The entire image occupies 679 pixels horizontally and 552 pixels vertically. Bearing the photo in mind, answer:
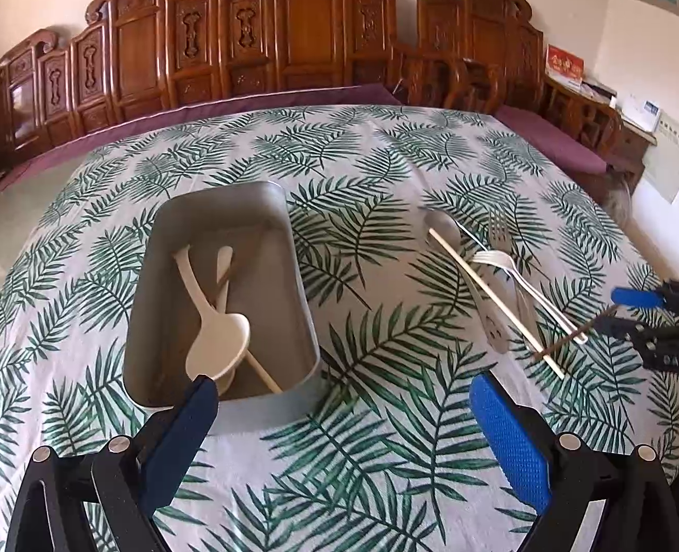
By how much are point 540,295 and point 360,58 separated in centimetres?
119.7

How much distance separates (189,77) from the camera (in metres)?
0.976

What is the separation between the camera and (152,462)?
0.061 metres

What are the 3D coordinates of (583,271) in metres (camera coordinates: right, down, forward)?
(0.296, -0.009, 0.304)

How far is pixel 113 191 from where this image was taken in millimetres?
389

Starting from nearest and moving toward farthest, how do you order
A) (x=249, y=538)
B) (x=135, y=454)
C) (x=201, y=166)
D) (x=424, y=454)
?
1. (x=135, y=454)
2. (x=249, y=538)
3. (x=424, y=454)
4. (x=201, y=166)

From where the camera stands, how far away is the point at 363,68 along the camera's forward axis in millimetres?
1090

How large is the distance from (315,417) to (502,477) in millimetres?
137

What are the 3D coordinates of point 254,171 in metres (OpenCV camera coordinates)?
(-0.115, -0.142, 0.406)

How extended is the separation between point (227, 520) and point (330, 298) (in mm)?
188

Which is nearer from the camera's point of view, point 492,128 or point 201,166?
point 201,166

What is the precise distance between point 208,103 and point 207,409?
1221mm

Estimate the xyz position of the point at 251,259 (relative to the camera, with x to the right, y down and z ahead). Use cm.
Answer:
(-8.2, -1.5, 28.9)

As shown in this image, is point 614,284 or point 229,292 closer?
point 229,292

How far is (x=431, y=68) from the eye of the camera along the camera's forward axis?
792mm

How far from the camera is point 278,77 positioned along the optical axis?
3.470 feet

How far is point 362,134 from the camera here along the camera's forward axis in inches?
19.82

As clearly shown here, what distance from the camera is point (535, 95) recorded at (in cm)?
118.9

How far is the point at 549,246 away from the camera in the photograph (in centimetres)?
32.9

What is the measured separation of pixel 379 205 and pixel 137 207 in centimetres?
31.2

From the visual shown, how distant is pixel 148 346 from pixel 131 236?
0.622 feet

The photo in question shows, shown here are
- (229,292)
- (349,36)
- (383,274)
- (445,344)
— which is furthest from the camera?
(349,36)

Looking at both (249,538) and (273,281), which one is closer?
(249,538)
